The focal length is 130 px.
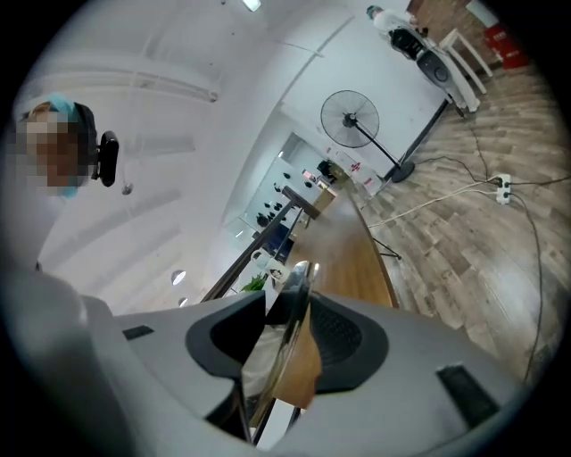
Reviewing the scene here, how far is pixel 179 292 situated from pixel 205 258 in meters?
2.745

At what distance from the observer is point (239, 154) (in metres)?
2.346

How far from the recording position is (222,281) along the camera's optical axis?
71.9 cm

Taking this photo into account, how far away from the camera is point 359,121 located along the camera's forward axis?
4.574ft

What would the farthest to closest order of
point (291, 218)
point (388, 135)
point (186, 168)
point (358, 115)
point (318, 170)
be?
point (318, 170) > point (291, 218) > point (186, 168) > point (388, 135) > point (358, 115)

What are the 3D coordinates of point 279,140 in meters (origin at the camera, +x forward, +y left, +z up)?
(3.733, 0.219, 2.593)

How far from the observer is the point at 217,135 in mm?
2269

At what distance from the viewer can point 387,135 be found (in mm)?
1516

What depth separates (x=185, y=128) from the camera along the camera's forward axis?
2023mm

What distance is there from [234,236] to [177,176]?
2413mm

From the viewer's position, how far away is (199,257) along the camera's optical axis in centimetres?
445.8

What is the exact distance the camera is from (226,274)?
0.768m

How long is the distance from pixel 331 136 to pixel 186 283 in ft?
23.949

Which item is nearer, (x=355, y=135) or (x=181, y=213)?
(x=355, y=135)

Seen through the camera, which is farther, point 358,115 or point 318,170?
point 318,170

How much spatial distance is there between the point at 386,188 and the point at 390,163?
426 mm

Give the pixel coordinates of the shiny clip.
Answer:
(287, 344)

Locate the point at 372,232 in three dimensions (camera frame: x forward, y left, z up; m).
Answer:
(1.482, -1.050, -0.095)
